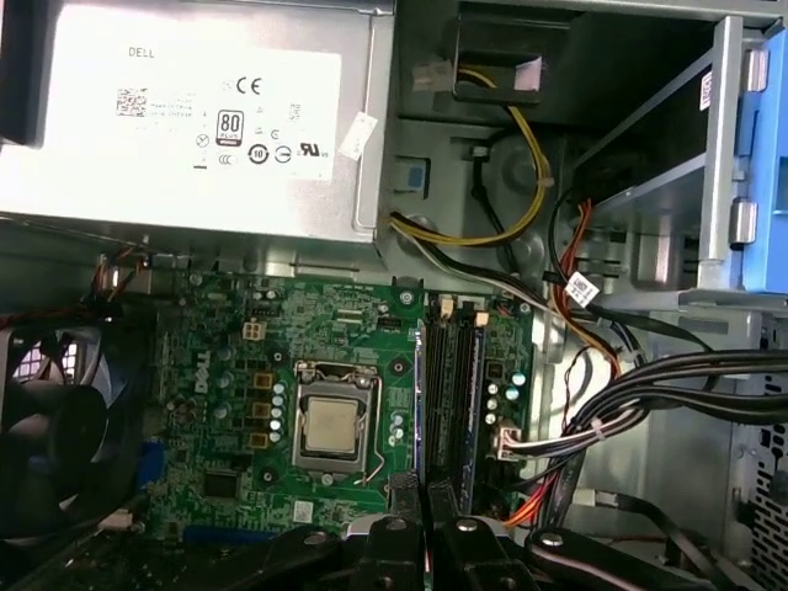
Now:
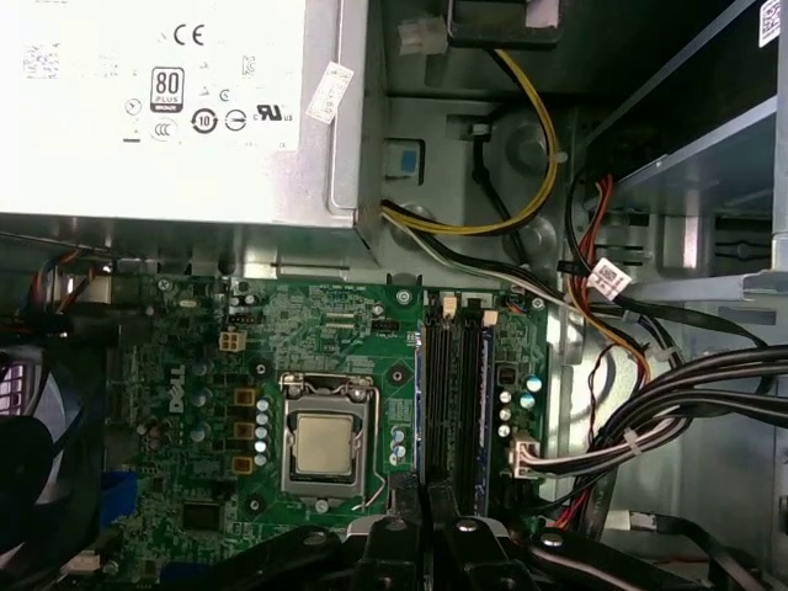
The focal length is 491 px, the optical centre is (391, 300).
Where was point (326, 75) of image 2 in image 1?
[356, 122]
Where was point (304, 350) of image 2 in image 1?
[317, 341]
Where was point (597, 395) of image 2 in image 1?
[574, 390]
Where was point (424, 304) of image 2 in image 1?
[424, 305]
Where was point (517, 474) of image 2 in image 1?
[500, 457]
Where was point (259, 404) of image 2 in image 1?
[275, 387]
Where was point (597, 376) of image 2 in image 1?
[573, 372]
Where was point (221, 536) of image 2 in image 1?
[236, 503]
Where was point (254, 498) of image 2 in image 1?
[267, 470]
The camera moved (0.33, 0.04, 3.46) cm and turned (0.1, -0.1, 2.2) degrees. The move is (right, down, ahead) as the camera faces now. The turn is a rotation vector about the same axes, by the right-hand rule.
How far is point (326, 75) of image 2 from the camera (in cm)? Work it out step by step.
In image 1: (356, 122)
Lens distortion: small
With the camera's turn undone = (356, 122) rotated by (-0.1, 0.1, -2.2) degrees = (350, 124)
Disparity in y = 124 - 75 = 49 px
Pixels from centre = 124 - 300 = -176 px
Depth = (focal length · move down - pixels from centre · move ahead) / disparity = (491 · 0.04 - (-176) · 3.46) / 49 = (19.64 - (-608.96)) / 49 = 628.6 / 49 = 12.8 cm
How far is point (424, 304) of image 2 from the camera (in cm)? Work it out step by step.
In image 1: (424, 305)
Lens distortion: small
With the camera's turn undone = (424, 305) rotated by (-0.1, 0.1, -2.2) degrees = (425, 305)
Disparity in x = 425 - 424 = 1 px, too small to triangulate
Estimated depth ≈ 26.4 cm
